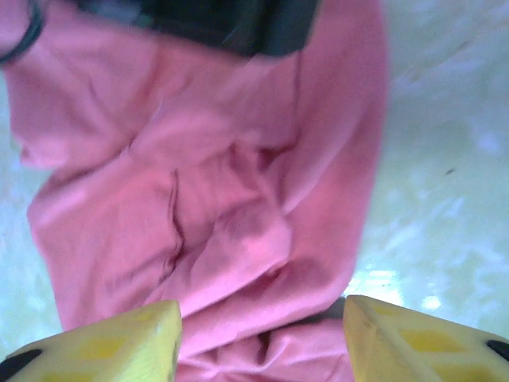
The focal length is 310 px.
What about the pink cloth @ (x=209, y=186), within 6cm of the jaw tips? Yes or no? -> no
